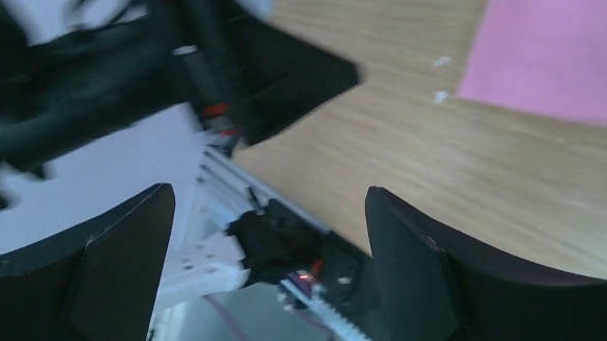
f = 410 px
If this photo were cropped to just its left half, would most of the small white scrap @ (441, 95) survive the crop? Format: JSON
Answer: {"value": "no"}
In a horizontally flipped, selfie-style version of this photo, is the small white scrap @ (441, 95) on the left or right? Format: JSON
Answer: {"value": "left"}
